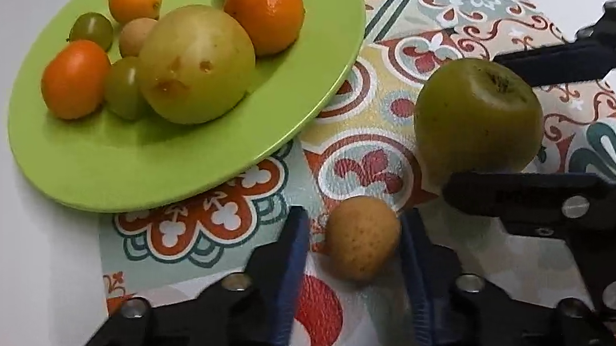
Question: depth of the mandarin at <263, 12>
Use centimeters. Round it. Answer in a sentence.
Answer: The mandarin at <263, 12> lies at roughly 15 cm from the camera.

Question: distance the small brown fruit at <363, 237> and the green plate at <90, 157>
Use centimeters. Round it. Answer in a sentence.
Answer: The real-world distance between the small brown fruit at <363, 237> and the green plate at <90, 157> is approximately 12 cm.

